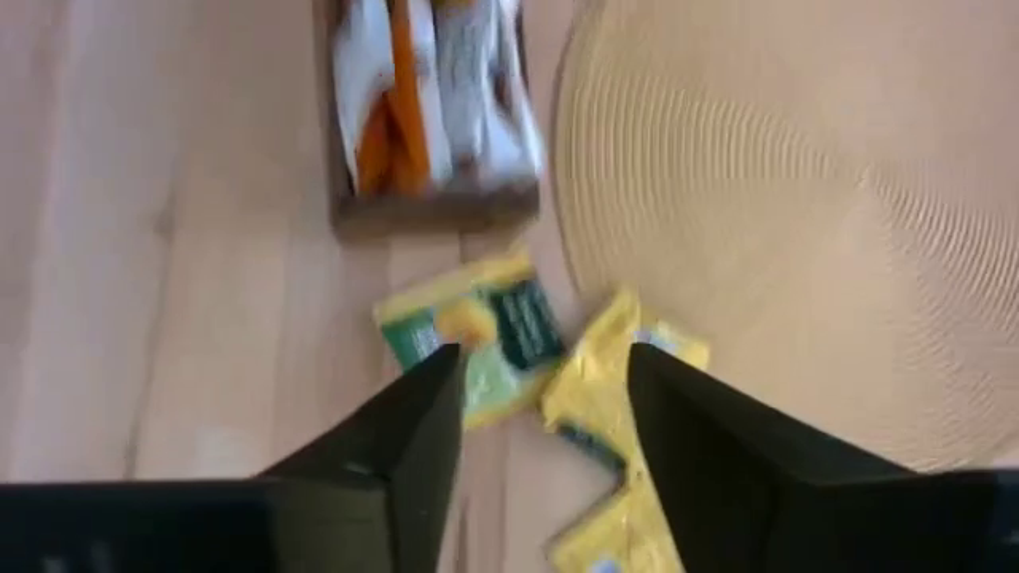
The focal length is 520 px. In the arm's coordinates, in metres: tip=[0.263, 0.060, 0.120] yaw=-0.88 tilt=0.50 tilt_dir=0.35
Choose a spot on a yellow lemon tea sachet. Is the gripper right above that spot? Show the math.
Yellow lemon tea sachet: pixel (480, 307)
Going straight down, the gripper lands at: (477, 356)
Gap right in the image ≈ 0.001 m
Gap up in the image ≈ 0.021 m
Image right, in the arm's axes = (cos(yaw), sin(yaw)) = (cos(-0.88), sin(-0.88)) = (0.637, -0.771)
Image up, in the arm's axes = (-sin(yaw), cos(yaw)) = (0.771, 0.637)
Move = gap right · image right + gap up · image up = 0.001 · (0.637, -0.771) + 0.021 · (0.771, 0.637) = (0.017, 0.013) m
Target = tip + move = (0.263, 0.060) + (0.017, 0.013) = (0.280, 0.073) m
Distance to move = √(0.017² + 0.013²) = 0.021 m
Lined up (within 0.02 m)? 0.021 ≥ 0.02, so no
